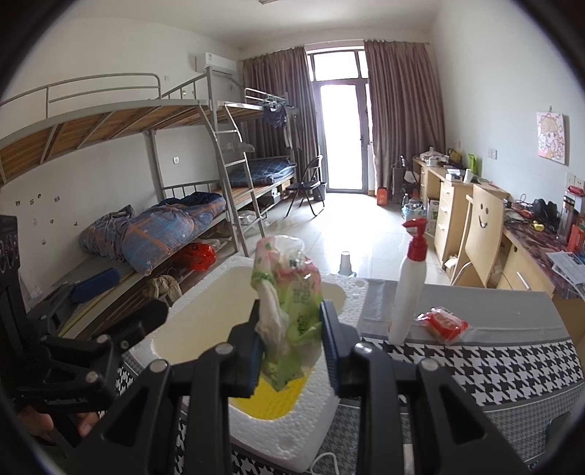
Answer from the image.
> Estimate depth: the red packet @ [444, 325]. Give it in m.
0.30
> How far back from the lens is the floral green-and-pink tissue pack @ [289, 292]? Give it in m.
0.11
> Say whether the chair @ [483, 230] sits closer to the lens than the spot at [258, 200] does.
Yes.
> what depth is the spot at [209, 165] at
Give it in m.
3.01
